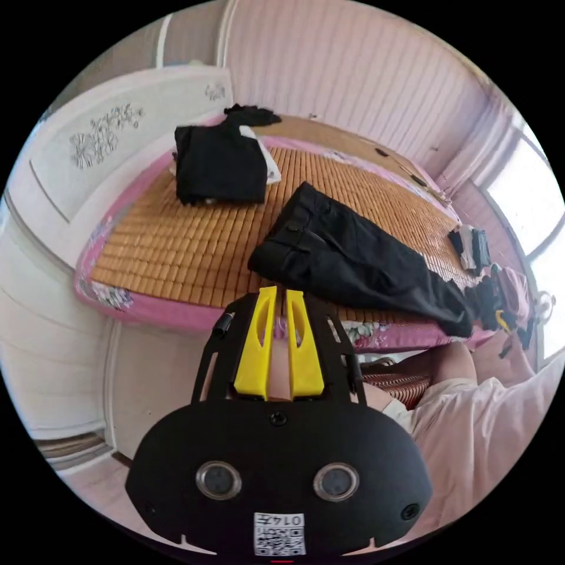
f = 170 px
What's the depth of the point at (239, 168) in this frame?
40.6 cm.
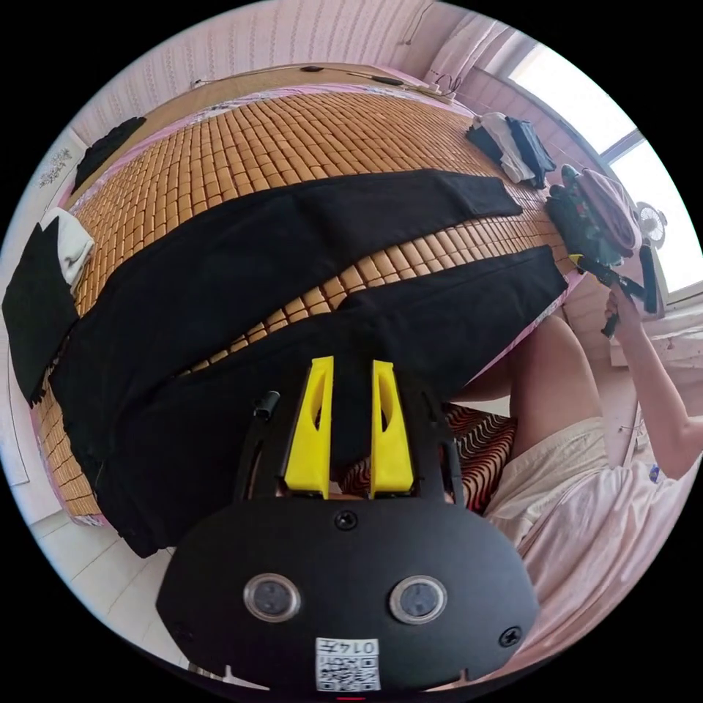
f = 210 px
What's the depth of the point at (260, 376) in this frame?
20.9 cm.
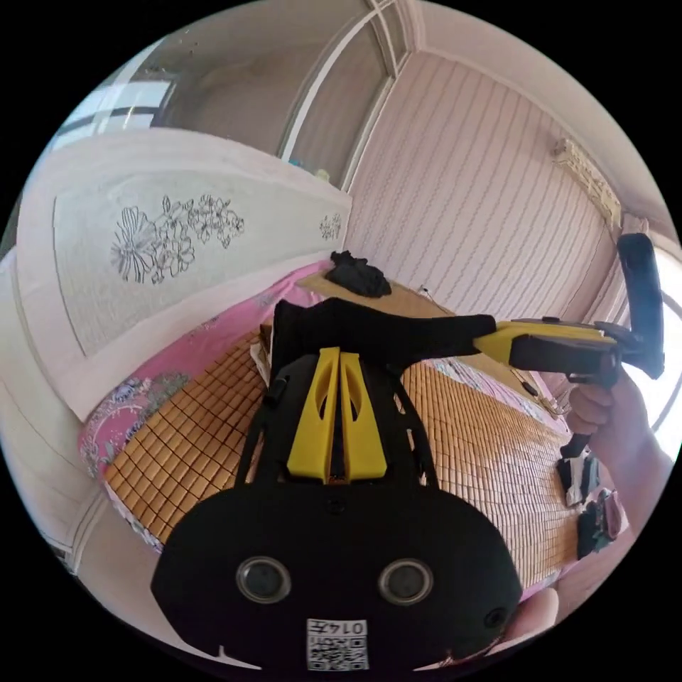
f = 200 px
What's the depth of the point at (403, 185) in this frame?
140.4 cm.
